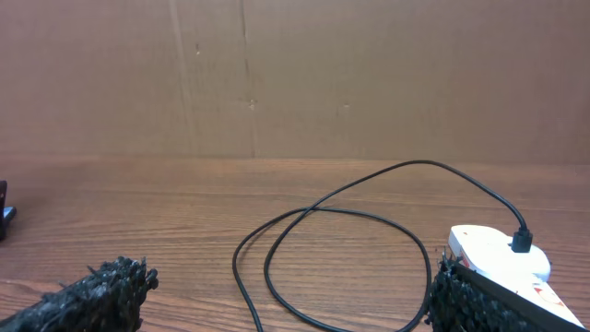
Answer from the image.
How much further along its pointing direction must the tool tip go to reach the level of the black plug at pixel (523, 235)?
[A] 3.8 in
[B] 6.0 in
[B]
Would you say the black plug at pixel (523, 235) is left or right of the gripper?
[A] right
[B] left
[A]
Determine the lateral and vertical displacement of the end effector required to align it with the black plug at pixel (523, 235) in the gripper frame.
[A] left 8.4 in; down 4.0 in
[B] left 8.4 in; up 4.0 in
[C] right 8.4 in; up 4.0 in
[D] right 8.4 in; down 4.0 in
[D]
